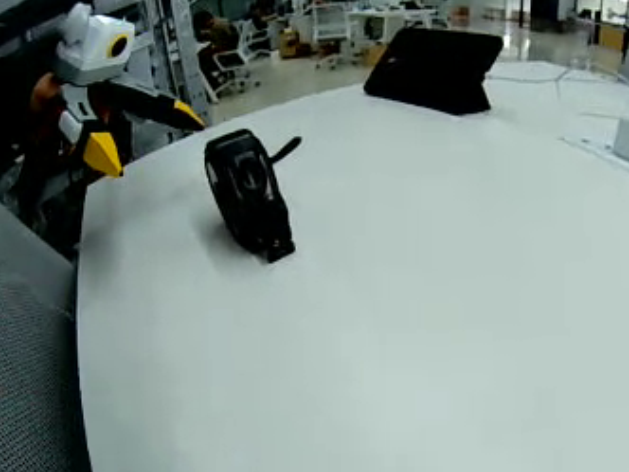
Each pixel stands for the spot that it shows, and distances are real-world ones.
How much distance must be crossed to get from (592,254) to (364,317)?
180 mm

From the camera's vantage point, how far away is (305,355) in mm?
226

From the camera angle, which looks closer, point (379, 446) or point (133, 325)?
point (379, 446)

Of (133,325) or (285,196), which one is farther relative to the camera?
(285,196)

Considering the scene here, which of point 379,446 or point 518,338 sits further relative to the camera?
point 518,338

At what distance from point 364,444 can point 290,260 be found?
6.17 inches

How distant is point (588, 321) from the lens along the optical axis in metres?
0.20

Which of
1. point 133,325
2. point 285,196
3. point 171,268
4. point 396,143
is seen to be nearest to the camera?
point 133,325

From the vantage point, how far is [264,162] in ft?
1.02

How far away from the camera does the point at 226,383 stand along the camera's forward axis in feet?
0.72

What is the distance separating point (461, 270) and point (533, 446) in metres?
0.13

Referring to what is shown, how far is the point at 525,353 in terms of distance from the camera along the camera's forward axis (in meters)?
0.19

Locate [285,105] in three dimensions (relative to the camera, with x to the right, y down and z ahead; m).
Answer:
(-0.056, -0.222, 0.659)

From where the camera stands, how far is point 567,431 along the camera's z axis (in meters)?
0.15

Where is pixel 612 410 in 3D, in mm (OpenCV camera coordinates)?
(152, 87, 150)

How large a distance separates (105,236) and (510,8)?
6.12m

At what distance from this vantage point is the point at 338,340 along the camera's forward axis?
23.0 cm

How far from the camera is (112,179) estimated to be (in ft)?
1.83

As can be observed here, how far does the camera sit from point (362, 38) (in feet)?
13.29

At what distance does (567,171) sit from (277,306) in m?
0.32

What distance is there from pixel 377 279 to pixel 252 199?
4.52 inches

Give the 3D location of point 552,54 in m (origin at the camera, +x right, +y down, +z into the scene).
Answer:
(2.352, -2.043, 3.393)

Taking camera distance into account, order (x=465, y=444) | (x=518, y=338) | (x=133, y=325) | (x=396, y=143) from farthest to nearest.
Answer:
(x=396, y=143) → (x=133, y=325) → (x=518, y=338) → (x=465, y=444)
